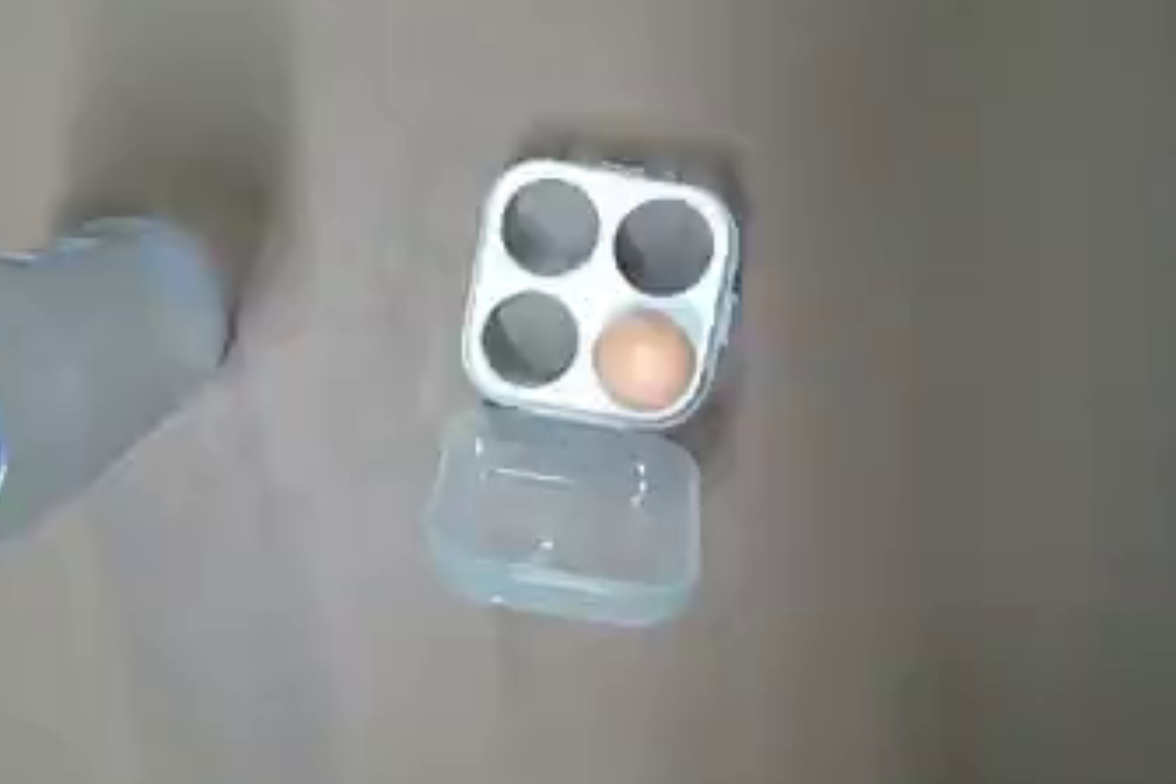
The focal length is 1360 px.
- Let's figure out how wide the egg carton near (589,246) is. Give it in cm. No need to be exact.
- 11 centimeters
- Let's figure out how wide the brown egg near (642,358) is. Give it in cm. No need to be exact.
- 4 centimeters
